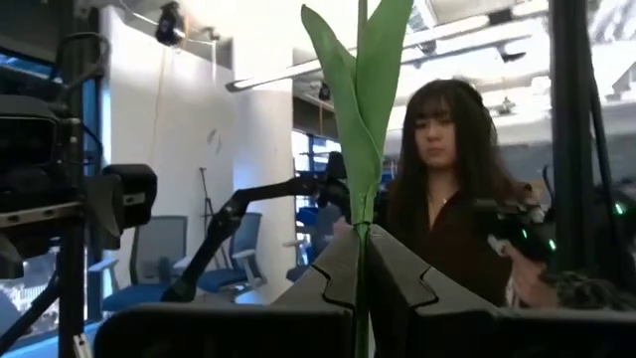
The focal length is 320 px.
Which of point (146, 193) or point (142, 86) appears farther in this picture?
point (142, 86)

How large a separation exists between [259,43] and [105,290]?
300.2 cm

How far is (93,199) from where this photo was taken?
0.269 meters

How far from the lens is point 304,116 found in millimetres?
4798

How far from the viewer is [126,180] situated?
29.8cm

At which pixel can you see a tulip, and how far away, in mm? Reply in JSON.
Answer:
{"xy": [363, 119], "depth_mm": 115}

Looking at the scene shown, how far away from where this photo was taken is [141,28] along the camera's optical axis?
3.355 meters

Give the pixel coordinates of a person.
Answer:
[452, 199]

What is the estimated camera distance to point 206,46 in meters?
3.741

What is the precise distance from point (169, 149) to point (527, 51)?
143.40 inches

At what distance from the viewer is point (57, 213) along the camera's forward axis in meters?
0.260

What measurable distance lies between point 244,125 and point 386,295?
3.913 meters

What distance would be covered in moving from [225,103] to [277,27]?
105.3 cm

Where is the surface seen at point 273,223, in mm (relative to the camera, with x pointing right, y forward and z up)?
(-499, 3422, -432)

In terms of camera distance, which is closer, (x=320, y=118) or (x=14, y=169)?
(x=14, y=169)

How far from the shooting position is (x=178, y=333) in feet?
0.118

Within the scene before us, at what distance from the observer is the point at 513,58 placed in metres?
3.075

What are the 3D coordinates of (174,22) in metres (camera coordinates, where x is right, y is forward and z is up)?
(-1.534, 3.341, 1.677)

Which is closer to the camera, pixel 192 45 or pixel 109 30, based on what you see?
pixel 109 30
